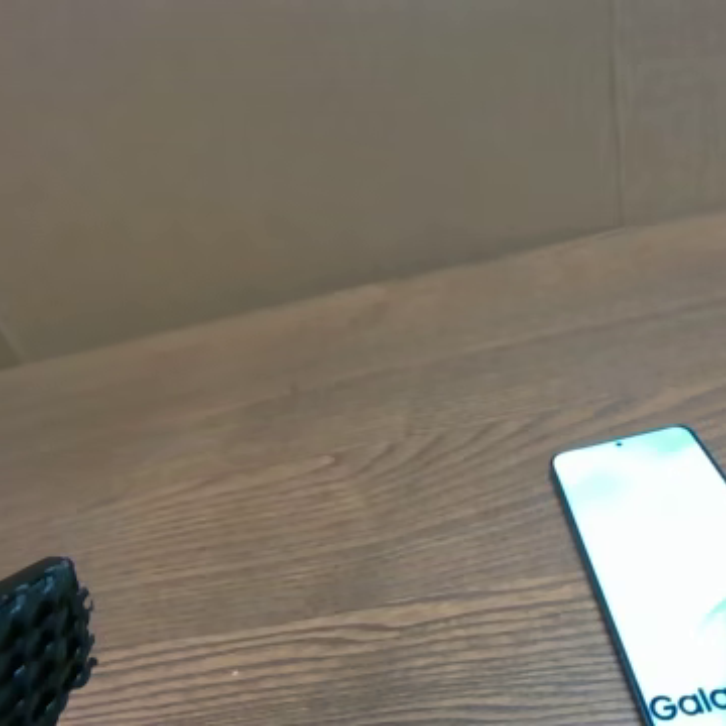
Is the gripper going to be short of the phone even after moving 6 centimeters in the direction it points? Answer in JSON.
Answer:
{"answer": true}
